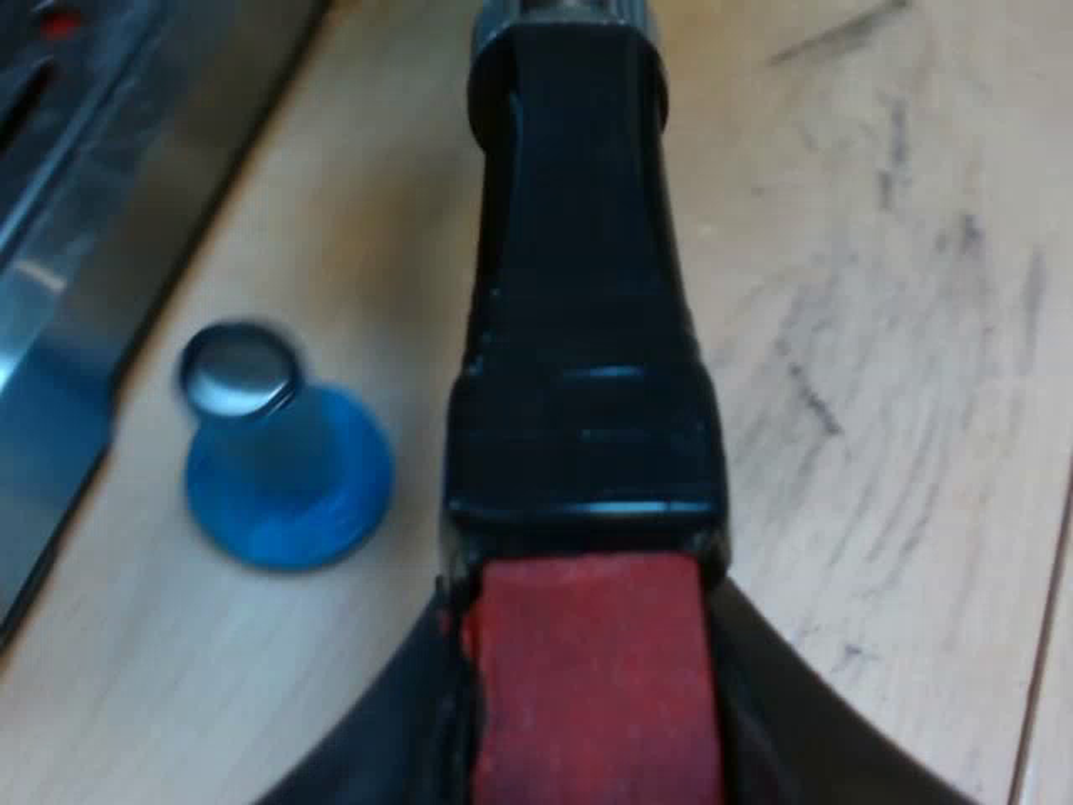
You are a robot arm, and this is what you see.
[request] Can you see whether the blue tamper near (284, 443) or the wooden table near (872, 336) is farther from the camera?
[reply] wooden table
